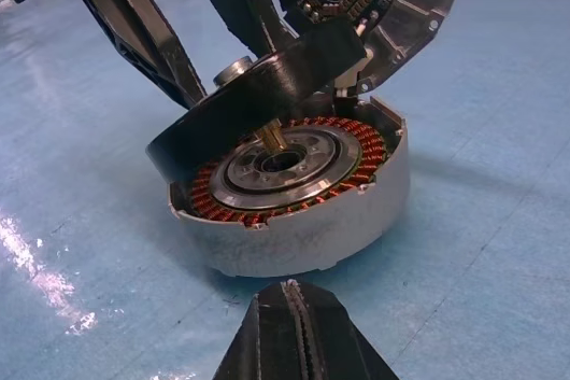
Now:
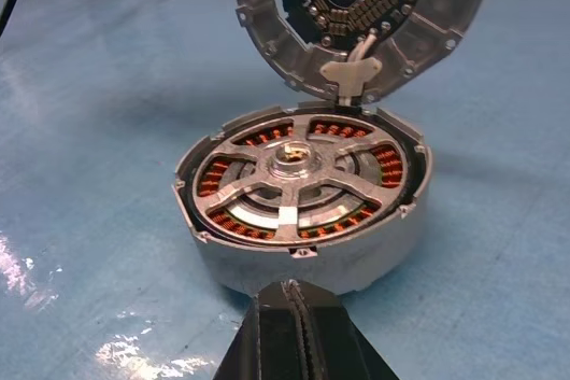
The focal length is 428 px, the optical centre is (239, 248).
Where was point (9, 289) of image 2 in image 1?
[19, 266]
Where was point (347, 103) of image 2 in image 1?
[344, 94]
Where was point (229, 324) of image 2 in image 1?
[221, 303]
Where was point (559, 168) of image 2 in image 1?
[554, 166]
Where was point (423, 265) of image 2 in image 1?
[410, 253]
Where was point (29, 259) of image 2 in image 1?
[39, 240]
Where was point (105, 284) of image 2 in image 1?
[108, 263]
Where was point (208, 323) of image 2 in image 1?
[200, 301]
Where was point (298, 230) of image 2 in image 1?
moved
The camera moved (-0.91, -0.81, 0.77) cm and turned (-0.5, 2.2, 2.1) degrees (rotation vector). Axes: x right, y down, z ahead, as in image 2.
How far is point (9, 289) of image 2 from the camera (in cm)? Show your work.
In image 1: (19, 266)
Lens distortion: small
Corrected for the turn = (19, 266) rotated by (0.5, -2.2, -2.1) degrees = (-1, 271)
Shift in y = 271 - 289 = -18 px
Pixels from centre = 271 - 248 = 23 px
Depth = (focal length × move down - pixels from centre × move ahead) / shift = (428 × (-0.81) - 23 × 0.77) / (-18) = (-346.68 - 17.71) / (-18) = -364.39 / (-18) = 20.2 cm
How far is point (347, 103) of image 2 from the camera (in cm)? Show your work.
In image 1: (344, 94)
Lens distortion: small
Corrected for the turn = (344, 94) rotated by (0.5, -2.2, -2.1) degrees = (321, 88)
Shift in x = 321 - 347 = -26 px
Pixels from centre = 321 - 239 = 82 px
Depth = (focal length × move right - pixels from centre × move ahead) / shift = (428 × (-0.91) - 82 × 0.77) / (-26) = (-389.48 - 63.14) / (-26) = -452.62 / (-26) = 17.4 cm
